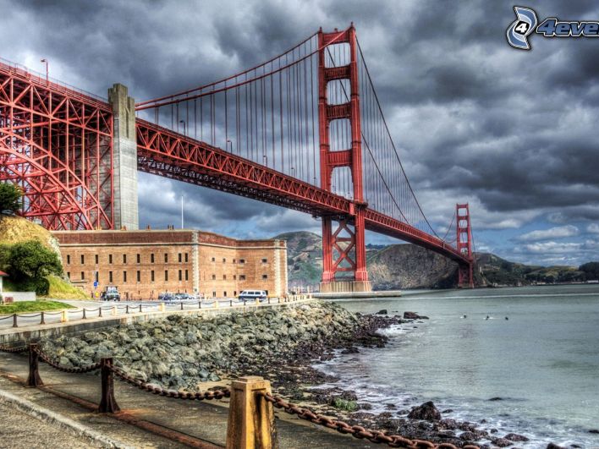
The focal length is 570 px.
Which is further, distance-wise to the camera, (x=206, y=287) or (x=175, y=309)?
(x=206, y=287)

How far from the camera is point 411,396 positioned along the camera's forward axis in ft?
60.0

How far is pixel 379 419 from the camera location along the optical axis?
14.6m

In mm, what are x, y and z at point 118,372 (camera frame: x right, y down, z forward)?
(-2790, 2287, 8774)

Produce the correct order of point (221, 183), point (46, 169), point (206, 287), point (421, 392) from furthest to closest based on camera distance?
1. point (221, 183)
2. point (206, 287)
3. point (46, 169)
4. point (421, 392)

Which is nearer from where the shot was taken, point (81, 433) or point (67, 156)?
point (81, 433)

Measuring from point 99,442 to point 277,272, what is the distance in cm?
6180

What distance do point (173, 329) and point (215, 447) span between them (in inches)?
800

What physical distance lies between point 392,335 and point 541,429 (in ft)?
77.7

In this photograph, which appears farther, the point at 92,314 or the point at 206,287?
the point at 206,287

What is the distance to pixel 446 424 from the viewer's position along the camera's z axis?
47.2ft

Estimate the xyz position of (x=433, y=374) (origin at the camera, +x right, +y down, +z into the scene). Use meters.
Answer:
(5.30, 5.93, 22.96)

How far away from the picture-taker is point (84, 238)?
52983mm

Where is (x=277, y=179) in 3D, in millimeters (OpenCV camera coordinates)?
(-2818, -5821, 74572)

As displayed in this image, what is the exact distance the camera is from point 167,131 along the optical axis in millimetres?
61065

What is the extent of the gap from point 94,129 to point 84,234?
1000 centimetres

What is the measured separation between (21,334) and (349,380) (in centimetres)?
1137

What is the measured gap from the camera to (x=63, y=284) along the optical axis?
1664 inches

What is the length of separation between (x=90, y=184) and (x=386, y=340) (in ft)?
111

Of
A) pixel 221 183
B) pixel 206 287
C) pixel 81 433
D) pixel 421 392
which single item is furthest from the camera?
pixel 221 183

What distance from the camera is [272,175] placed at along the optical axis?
7380 cm

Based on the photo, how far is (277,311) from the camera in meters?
38.3

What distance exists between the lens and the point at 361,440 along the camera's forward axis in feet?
26.3
